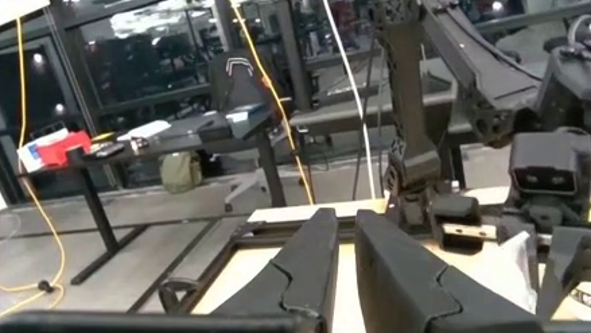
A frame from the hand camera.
Q1. In the actual world, pixel 294,61 is how far from pixel 483,305 (cm)?
A1. Approximately 123 centimetres

Q2. In the actual world, pixel 89,194 is how far from pixel 8,92 (cm)?
A2. Approximately 221 centimetres

Q3. In the actual world, pixel 216,224 is how far from pixel 444,291 (cm)?
A3. Approximately 330 centimetres

Q4. Distance of pixel 216,224 from the lens (cm)?
A4. Approximately 328 centimetres

Q5. Looking at this photo, what's the depth of pixel 483,305 (cm)?
A5. Approximately 6 centimetres

Q6. Find the depth of pixel 444,291. I need it in cm.
A6. Approximately 7 centimetres

Q7. Camera distance of pixel 154,18 (cm)?
A7. Approximately 378 centimetres

